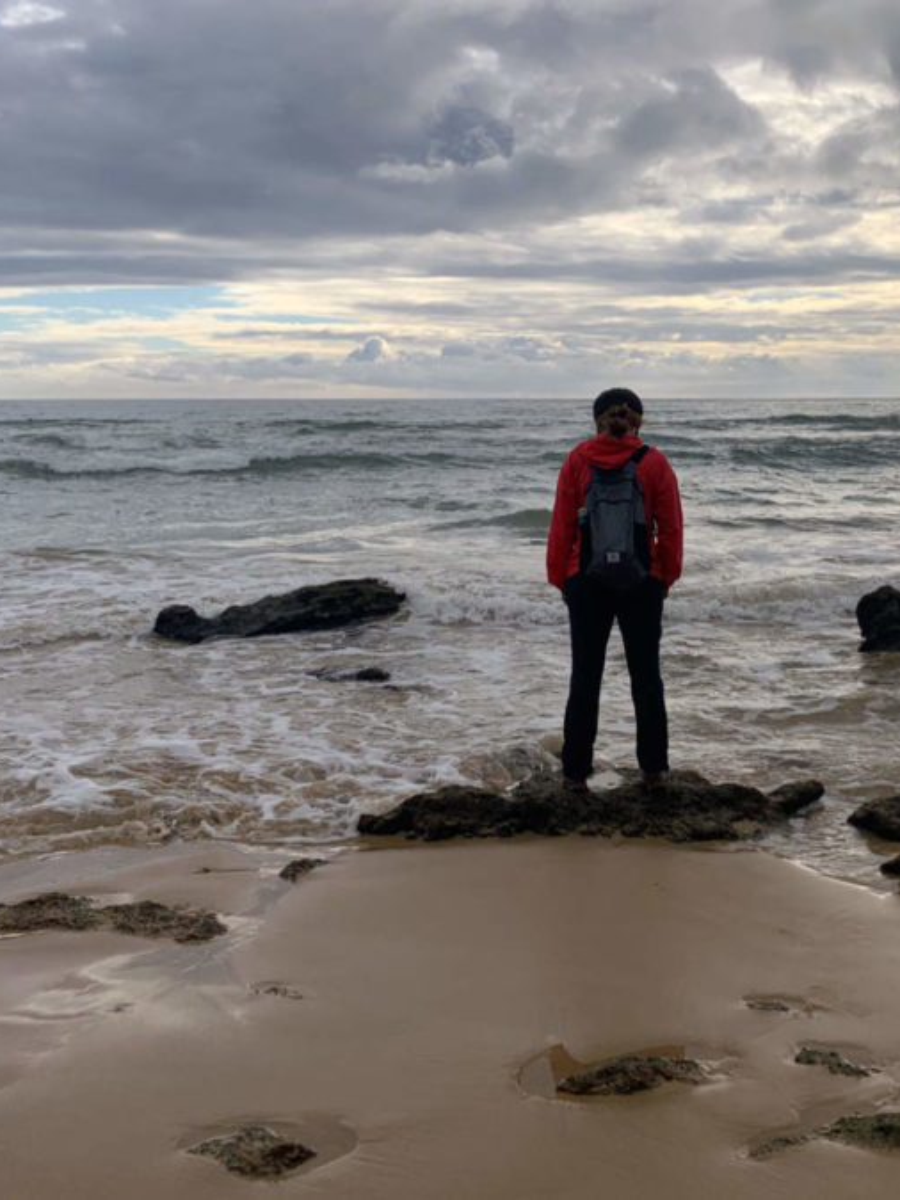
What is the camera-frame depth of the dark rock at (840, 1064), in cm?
328.5
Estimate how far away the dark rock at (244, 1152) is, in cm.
284.6
